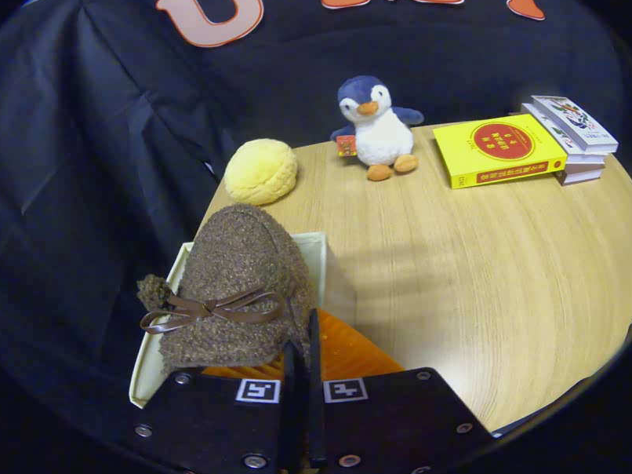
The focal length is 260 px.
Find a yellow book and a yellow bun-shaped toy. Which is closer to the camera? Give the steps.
Yellow book: pixel (499, 147), depth ≈ 38.3 cm
Yellow bun-shaped toy: pixel (260, 171), depth ≈ 49.2 cm
Depths: 38.3 < 49.2
Closer to the camera: yellow book
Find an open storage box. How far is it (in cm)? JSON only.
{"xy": [318, 253], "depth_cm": 22.9}
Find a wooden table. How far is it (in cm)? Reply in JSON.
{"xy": [501, 268], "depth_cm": 29.2}
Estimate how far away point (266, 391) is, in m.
0.061
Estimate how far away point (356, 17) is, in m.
0.436
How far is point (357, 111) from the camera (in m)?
0.423
